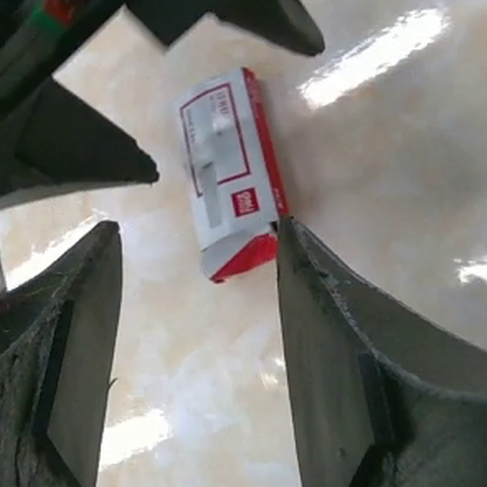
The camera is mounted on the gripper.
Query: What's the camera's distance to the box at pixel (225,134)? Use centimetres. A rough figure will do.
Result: 26 centimetres
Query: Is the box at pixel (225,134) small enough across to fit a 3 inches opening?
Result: yes
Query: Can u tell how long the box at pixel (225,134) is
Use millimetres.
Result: 80 millimetres
